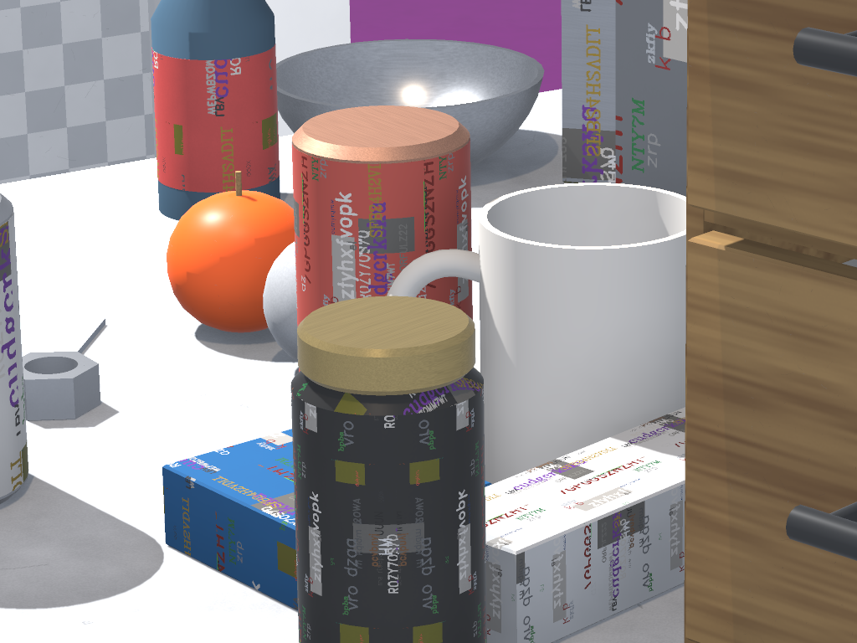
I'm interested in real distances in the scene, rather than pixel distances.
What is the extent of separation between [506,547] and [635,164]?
239 millimetres

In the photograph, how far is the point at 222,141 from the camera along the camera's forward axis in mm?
1621

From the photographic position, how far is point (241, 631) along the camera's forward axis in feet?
3.920

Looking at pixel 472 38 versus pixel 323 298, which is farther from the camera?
pixel 472 38

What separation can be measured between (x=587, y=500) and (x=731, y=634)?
7.9cm

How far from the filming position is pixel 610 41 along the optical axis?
5.438 feet

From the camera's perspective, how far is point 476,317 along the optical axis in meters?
1.501

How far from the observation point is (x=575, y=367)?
1.268m

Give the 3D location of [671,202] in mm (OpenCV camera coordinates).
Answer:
(89, -44, 1314)

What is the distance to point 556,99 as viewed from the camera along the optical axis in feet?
6.000

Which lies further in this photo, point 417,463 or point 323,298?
point 323,298

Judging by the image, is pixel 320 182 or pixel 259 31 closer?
pixel 320 182

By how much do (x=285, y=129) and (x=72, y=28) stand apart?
281 mm

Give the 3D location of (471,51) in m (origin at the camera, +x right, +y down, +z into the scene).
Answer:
(0.021, -0.132, 1.758)

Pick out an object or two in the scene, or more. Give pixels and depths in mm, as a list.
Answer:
- jar (389, 474): 1102 mm
- mug (572, 316): 1262 mm

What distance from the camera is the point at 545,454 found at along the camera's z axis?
1282 millimetres

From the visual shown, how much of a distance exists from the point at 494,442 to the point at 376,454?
20.4 centimetres

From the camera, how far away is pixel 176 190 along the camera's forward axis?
5.366 ft
